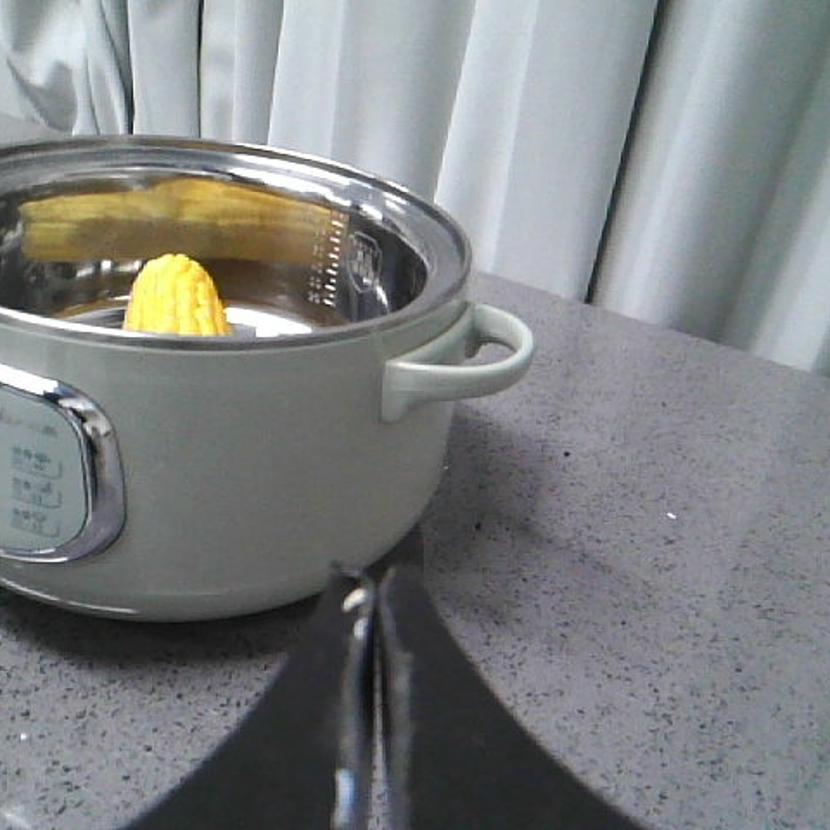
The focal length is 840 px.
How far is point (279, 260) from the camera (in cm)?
47.4
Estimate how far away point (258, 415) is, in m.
0.28
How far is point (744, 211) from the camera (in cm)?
64.1
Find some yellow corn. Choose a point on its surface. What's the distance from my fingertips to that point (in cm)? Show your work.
Where the fingertips would meet: at (380, 626), depth ≈ 11.7 cm
Yellow corn: at (177, 294), depth ≈ 39.3 cm
Forward = object depth − fingertip depth = 39.3 − 11.7 = 27.6 cm
Right of the fingertips ≈ -9.2 cm
Down from the fingertips ≈ -7.9 cm
Distance = √(forward² + right² + down²) = √(27.6² + (-9.2)² + (-7.9)²) = 30.1 cm
